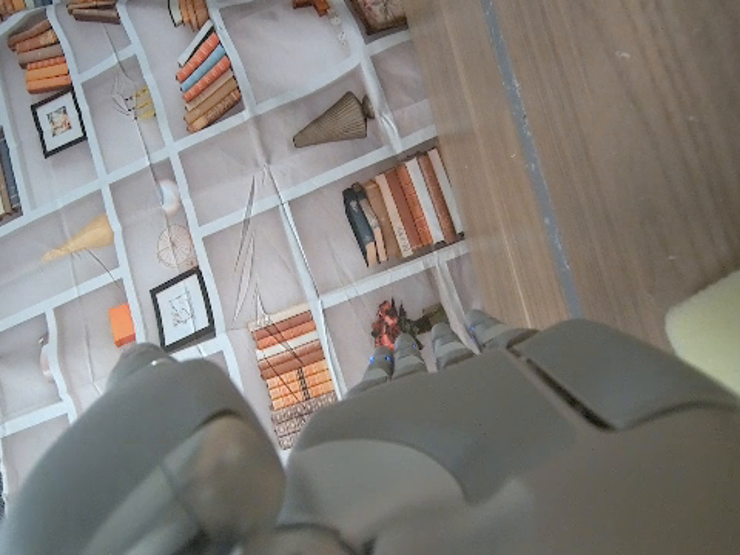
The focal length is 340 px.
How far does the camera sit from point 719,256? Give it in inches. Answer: The camera is 5.1 inches from point 719,256.
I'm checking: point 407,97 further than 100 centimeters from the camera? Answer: no
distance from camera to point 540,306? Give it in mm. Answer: It's about 300 millimeters away.
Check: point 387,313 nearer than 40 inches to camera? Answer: yes
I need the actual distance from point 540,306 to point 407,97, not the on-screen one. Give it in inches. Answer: About 14.9 inches.
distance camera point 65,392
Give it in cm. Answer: It's roughly 55.6 centimeters from the lens.
